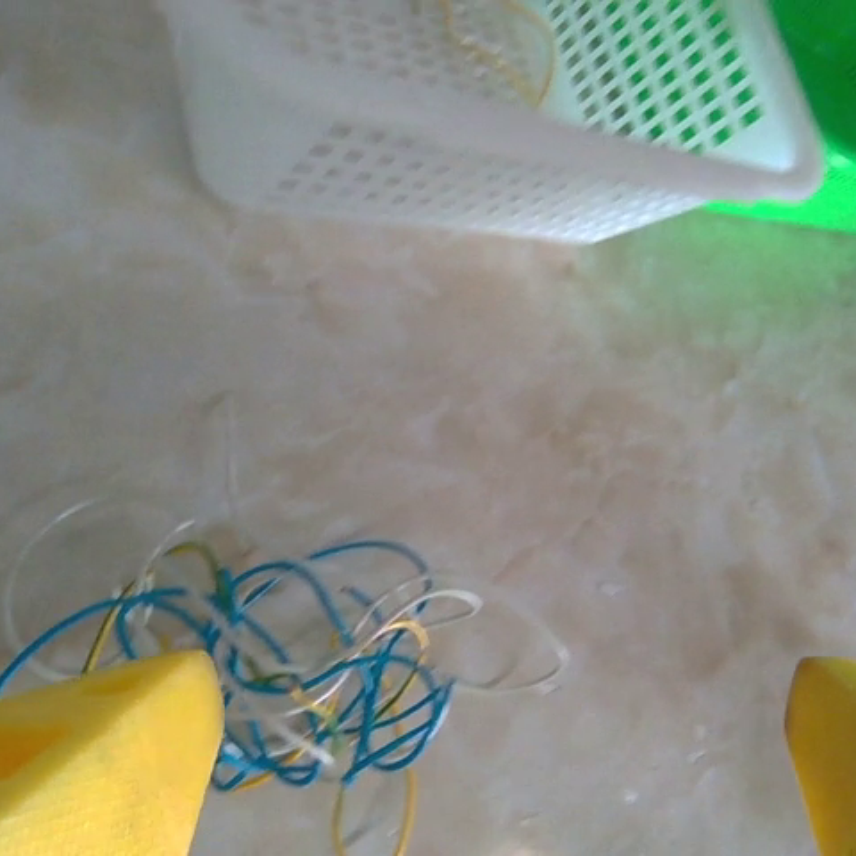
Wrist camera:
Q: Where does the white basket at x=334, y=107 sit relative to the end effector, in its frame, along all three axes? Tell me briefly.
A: About 3.9 centimetres left, 6.9 centimetres up and 10.5 centimetres forward.
